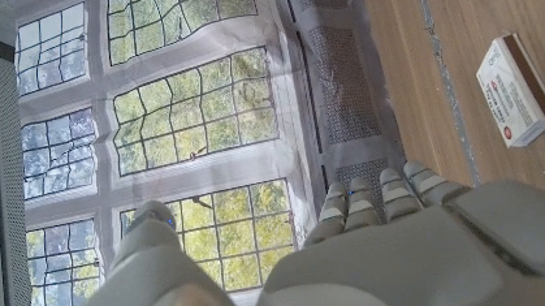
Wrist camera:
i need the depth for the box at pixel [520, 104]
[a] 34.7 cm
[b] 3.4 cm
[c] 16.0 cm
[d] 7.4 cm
[c]
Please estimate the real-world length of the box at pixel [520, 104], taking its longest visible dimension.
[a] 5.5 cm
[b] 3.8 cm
[a]
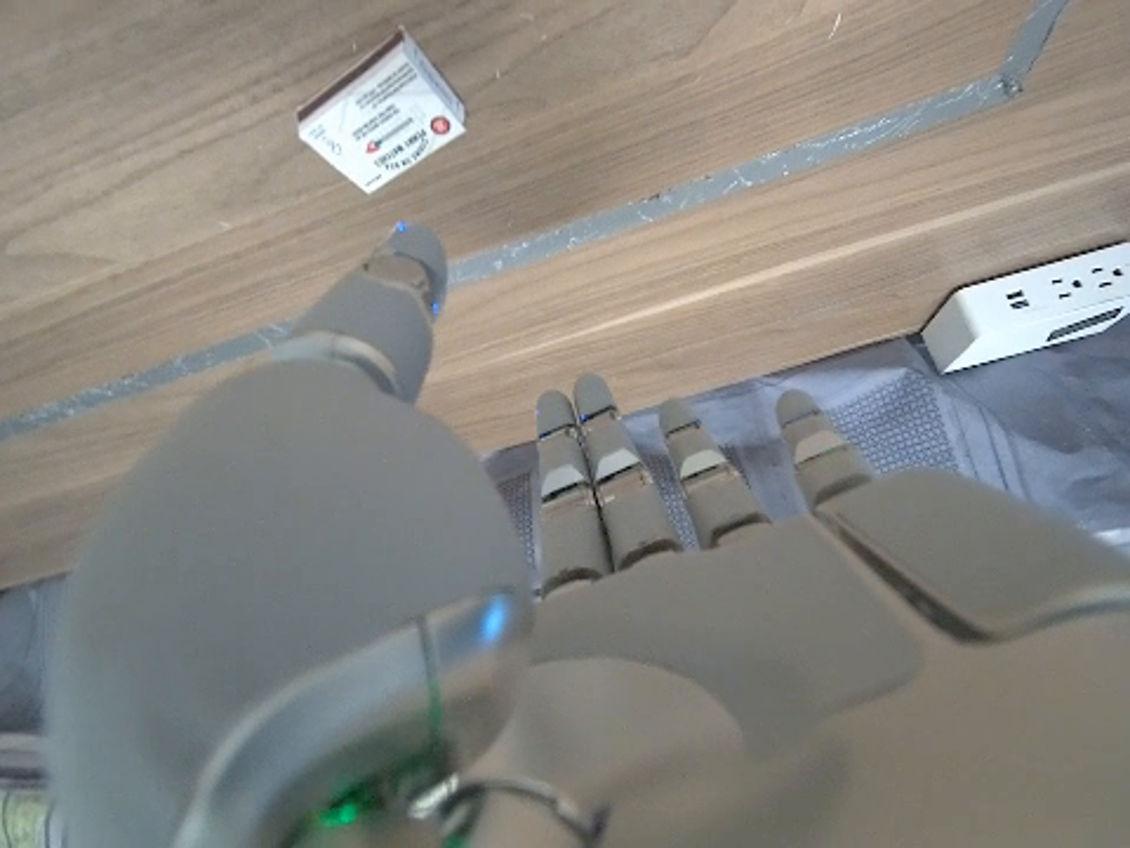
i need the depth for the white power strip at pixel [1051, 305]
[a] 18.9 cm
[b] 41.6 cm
[b]
